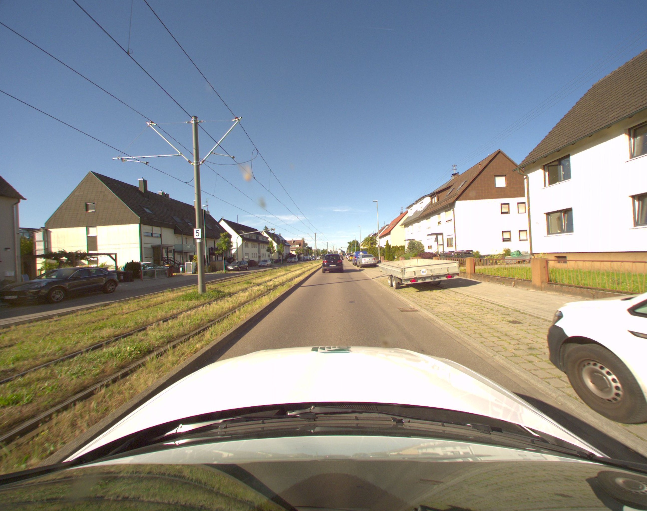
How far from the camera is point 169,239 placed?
33798mm

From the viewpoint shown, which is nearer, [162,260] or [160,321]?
[160,321]

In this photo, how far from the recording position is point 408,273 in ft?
28.6

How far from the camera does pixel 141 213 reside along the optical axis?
98.3 ft

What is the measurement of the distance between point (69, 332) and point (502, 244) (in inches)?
1151

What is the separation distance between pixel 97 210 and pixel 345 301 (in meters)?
34.9

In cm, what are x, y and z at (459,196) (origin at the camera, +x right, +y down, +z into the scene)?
(1335, -574, 2352)

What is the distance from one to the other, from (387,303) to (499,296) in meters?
3.20

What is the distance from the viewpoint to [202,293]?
31.0ft

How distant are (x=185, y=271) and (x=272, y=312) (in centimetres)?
3188

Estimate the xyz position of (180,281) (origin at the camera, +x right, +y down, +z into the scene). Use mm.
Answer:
(-11971, 2175, 20644)

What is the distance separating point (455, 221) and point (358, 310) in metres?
21.7

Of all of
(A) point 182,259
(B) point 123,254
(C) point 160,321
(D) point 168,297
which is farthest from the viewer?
(A) point 182,259

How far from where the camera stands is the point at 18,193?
17983 millimetres

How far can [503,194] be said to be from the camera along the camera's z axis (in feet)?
76.2

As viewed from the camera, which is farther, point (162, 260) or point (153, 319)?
point (162, 260)

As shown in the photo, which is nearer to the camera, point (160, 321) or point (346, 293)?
point (160, 321)

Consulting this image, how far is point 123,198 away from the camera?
29993mm

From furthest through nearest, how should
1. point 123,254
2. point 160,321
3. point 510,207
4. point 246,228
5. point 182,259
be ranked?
point 246,228, point 182,259, point 123,254, point 510,207, point 160,321

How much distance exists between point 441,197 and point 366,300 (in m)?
26.7

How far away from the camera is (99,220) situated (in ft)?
94.7

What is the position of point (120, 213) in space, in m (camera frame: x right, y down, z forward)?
(-23.60, -4.78, 28.71)

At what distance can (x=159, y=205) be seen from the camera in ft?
120
